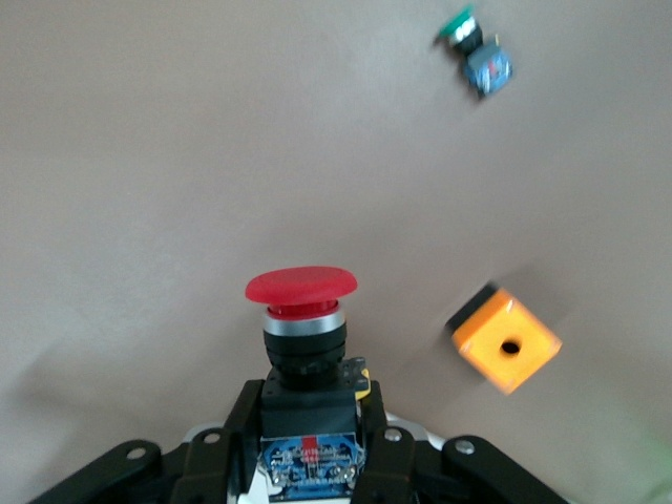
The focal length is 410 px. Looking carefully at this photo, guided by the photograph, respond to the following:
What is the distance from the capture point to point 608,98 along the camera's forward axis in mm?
413

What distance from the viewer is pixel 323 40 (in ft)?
1.32

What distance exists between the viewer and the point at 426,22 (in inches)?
15.65

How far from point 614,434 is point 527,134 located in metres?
0.40

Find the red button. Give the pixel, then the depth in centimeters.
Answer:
(301,305), 14.0 centimeters

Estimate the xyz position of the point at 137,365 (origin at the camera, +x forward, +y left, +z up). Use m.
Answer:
(0.500, 0.250, -0.139)

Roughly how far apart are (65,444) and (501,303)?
576mm

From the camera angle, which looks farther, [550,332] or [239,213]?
[550,332]

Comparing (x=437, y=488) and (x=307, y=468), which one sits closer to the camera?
(x=437, y=488)

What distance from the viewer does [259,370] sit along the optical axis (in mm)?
499

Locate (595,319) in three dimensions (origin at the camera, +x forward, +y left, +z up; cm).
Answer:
(47.5, -30.3, -7.8)

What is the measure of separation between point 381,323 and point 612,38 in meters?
0.38

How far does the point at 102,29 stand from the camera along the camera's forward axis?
1.329ft

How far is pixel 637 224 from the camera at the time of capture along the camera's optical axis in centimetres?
44.5

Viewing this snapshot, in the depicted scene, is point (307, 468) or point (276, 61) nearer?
point (307, 468)

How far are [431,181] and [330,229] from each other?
4.77 inches

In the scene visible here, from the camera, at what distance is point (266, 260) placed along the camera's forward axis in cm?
46.3

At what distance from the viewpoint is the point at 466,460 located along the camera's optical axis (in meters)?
0.10
